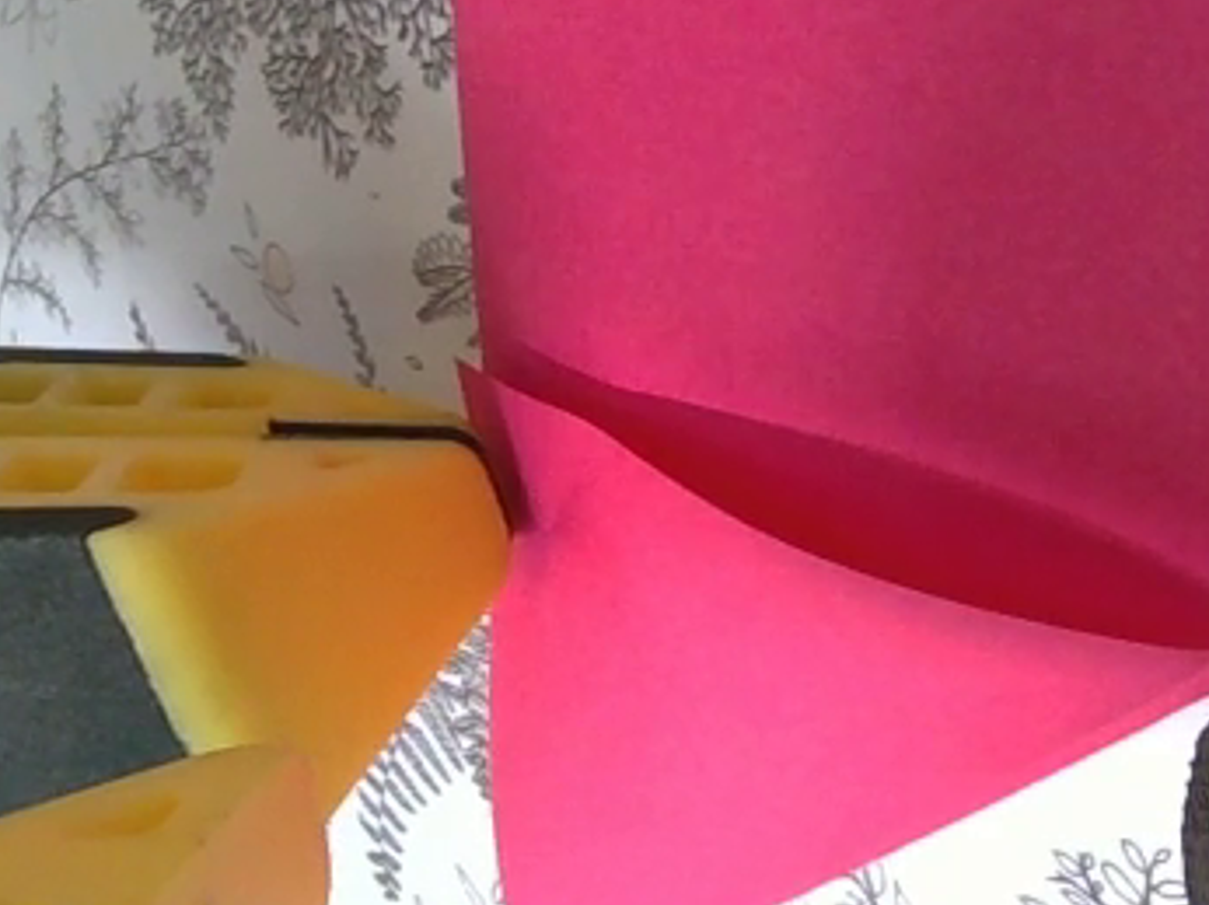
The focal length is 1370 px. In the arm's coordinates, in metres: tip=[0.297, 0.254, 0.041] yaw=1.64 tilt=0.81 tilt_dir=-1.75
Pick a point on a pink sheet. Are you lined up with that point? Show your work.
Pink sheet: at (927, 43)
Spot straight below the gripper: (961, 672)
Offset right in the image ≈ -0.006 m
Offset up in the image ≈ 0.050 m
Image right, in the arm's axes = (cos(yaw), sin(yaw)) = (cos(1.64), sin(1.64)) = (-0.069, 0.998)
Image up, in the arm's axes = (-sin(yaw), cos(yaw)) = (-0.998, -0.069)
Move = offset right × image right + offset up × image up = -0.006 × (-0.069, 0.998) + 0.050 × (-0.998, -0.069) = (-0.049, -0.009) m
Target = tip + move = (0.297, 0.254) + (-0.049, -0.009) = (0.248, 0.245) m
Distance to move = √((-0.049)² + (-0.009)²) = 0.050 m
Lined up (within 0.02 m)? 0.050 ≥ 0.02, so no
